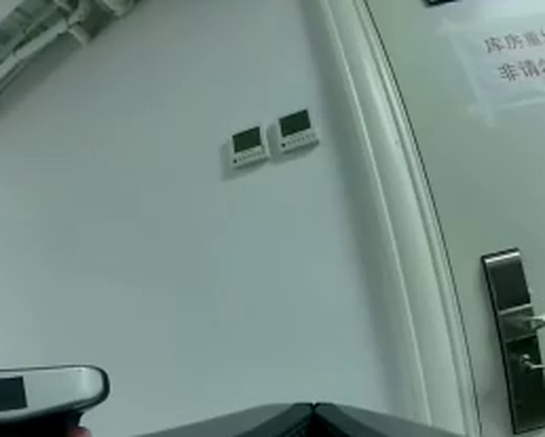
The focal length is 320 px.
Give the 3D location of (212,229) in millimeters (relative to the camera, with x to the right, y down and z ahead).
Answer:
(-129, 22, 686)

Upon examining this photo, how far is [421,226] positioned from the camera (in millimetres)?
520

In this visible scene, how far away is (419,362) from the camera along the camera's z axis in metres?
0.461

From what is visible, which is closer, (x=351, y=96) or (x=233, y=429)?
(x=233, y=429)

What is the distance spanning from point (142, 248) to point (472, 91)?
2.623 feet

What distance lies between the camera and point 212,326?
0.639 meters

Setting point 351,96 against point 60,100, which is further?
point 60,100

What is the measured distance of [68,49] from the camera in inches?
44.63

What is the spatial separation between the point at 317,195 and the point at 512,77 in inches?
18.46

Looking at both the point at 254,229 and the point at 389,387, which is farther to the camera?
the point at 254,229

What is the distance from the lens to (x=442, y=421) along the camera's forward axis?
0.427m

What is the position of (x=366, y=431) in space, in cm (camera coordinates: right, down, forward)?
(2.5, 6.0, 7.6)

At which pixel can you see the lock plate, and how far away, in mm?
(512, 343), 427 mm

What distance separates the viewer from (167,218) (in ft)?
2.421

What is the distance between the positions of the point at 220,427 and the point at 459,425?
55.5 centimetres

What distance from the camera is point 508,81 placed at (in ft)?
1.697

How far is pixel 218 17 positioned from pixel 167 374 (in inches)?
36.29

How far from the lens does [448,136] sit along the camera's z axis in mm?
544
